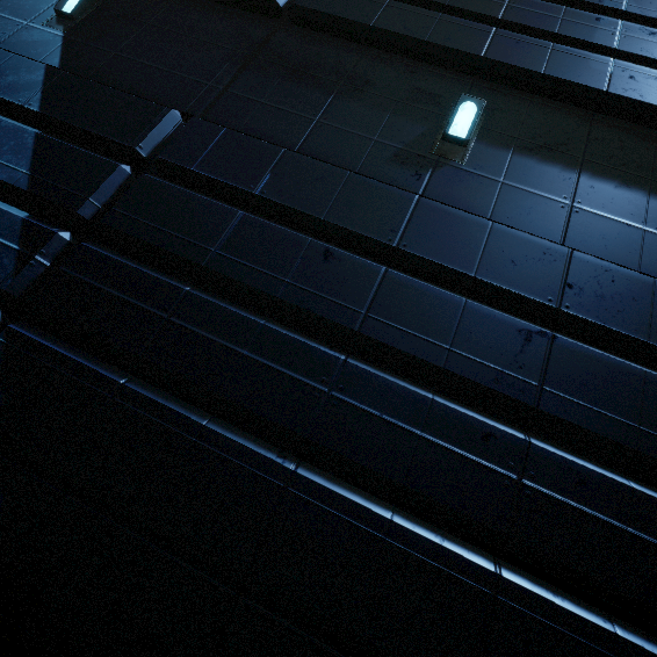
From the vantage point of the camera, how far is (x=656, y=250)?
3.81 metres

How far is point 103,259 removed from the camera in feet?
10.9

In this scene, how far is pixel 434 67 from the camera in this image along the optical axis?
4.86m

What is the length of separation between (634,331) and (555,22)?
4.52 metres

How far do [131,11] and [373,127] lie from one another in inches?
161

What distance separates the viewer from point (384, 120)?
175 inches

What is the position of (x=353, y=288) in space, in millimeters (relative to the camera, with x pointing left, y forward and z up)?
(-220, 3290, 355)

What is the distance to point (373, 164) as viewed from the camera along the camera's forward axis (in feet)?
13.7

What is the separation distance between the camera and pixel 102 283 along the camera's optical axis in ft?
10.6

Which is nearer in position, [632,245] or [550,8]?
[632,245]

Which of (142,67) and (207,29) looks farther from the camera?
(207,29)

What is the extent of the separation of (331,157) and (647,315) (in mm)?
3407

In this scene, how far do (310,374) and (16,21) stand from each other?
6641mm

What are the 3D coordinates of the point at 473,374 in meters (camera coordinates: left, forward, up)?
(-1.16, 3.02, -0.37)

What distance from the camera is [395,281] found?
333 cm

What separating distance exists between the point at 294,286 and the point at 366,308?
663mm

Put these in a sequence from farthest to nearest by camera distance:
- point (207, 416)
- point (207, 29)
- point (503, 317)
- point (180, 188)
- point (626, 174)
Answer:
point (207, 29) → point (626, 174) → point (180, 188) → point (503, 317) → point (207, 416)

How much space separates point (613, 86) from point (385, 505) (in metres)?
5.45

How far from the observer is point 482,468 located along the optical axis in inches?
108

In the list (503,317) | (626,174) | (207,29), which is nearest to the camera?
(503,317)

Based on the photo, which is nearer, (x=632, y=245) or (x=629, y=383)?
(x=629, y=383)

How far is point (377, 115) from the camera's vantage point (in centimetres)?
448

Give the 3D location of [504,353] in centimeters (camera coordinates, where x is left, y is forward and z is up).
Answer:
(-145, 309, -20)
